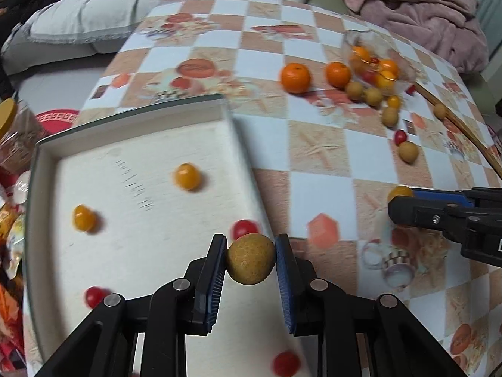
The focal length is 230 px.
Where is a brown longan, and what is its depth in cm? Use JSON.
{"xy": [251, 258], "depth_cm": 10.2}
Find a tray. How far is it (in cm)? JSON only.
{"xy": [129, 135], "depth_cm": 20.5}
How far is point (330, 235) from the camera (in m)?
0.190
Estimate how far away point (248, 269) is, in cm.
10.1
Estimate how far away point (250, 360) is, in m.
0.137
